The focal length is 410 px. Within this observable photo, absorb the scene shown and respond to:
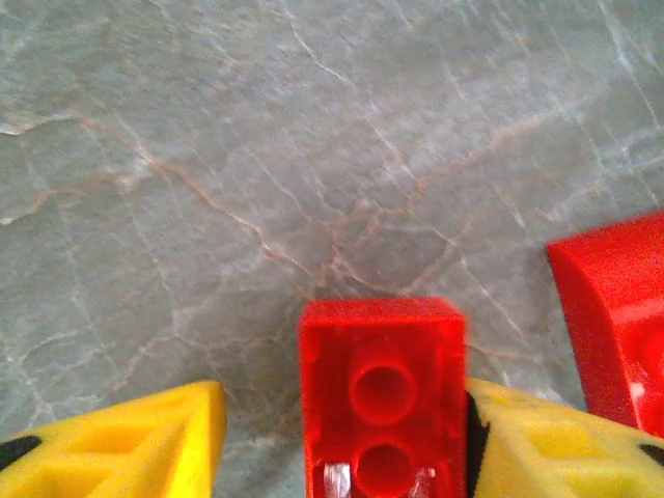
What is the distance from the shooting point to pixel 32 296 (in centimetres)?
10.3

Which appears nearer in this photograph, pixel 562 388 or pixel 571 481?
pixel 571 481

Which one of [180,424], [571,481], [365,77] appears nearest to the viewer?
[571,481]

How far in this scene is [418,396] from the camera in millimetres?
79

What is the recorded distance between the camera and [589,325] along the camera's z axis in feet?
0.289

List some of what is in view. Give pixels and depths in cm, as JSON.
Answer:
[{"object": "red lego", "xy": [382, 389], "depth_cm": 7.7}]

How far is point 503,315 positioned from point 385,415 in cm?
4.2

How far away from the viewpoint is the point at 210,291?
10.1cm

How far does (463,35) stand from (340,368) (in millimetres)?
80

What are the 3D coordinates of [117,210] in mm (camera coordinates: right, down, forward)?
(-52, -10, 100)

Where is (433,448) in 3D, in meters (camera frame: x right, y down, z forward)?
(0.021, 0.039, 0.080)

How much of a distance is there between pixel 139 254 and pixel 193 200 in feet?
0.063

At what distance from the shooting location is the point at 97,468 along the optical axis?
5.8 centimetres

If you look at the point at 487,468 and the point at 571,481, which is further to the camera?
the point at 487,468

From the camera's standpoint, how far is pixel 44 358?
0.104m

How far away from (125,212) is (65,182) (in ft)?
0.054

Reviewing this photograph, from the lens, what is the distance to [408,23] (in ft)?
0.309

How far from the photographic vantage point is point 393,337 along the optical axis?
78mm
